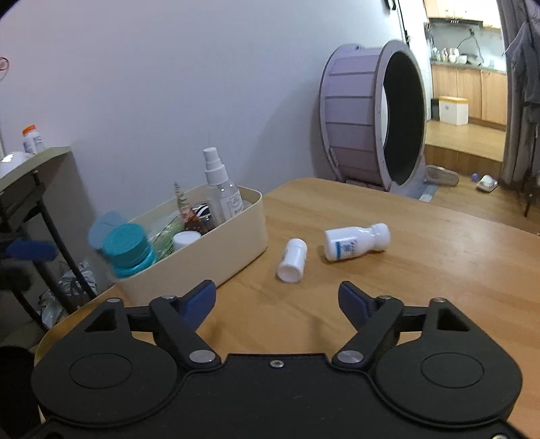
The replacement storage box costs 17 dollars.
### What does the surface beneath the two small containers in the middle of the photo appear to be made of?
Wood, or a wood-like material

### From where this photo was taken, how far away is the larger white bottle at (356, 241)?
0.261 m

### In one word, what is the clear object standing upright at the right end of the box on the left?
Bottle

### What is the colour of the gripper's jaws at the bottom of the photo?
The gripper's jaws are black.

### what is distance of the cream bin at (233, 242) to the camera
0.265 m

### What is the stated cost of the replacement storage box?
17 dollars

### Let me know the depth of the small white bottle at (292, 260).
0.257 m

